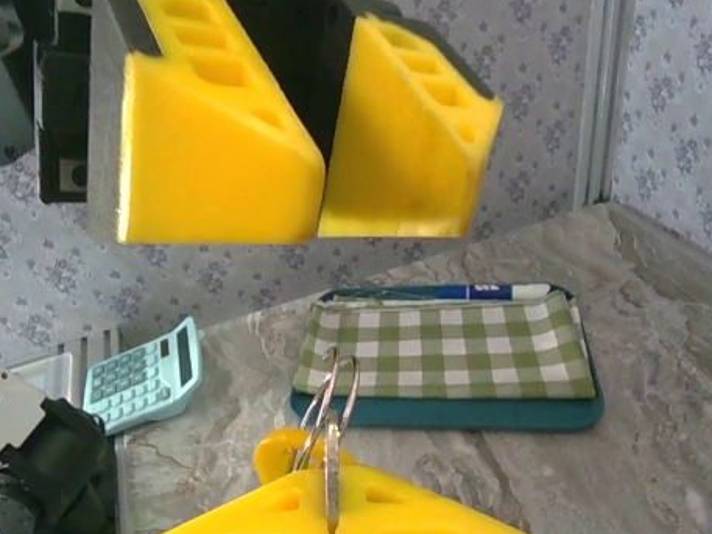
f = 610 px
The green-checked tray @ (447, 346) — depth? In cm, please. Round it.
68 centimeters
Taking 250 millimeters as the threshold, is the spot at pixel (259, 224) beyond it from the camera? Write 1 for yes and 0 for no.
0
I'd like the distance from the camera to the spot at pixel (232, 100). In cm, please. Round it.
10 centimeters
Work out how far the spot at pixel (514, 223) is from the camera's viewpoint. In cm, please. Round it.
95 centimeters
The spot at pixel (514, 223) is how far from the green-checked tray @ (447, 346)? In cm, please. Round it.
35 centimeters
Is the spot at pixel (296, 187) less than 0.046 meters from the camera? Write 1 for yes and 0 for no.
0
